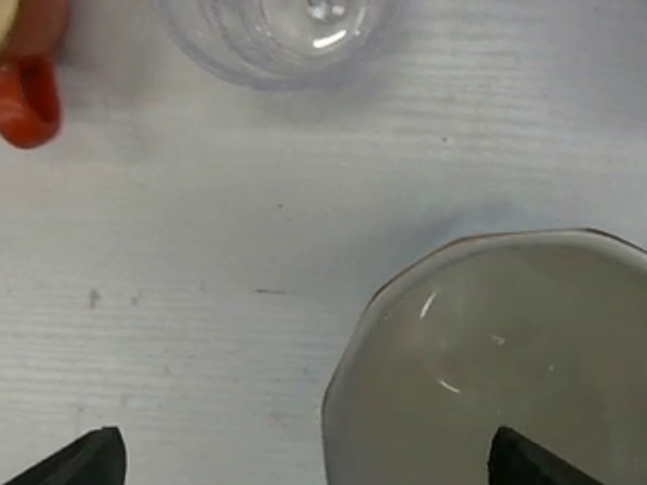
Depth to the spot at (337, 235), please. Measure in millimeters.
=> 261 millimeters.
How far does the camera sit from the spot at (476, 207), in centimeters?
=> 25.5 centimeters.
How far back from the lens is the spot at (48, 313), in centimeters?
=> 27.5 centimeters.
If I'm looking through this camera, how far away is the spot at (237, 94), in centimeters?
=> 26.0 centimeters.
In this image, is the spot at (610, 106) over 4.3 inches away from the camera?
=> Yes.
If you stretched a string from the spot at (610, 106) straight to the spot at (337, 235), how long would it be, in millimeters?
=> 93 millimeters.
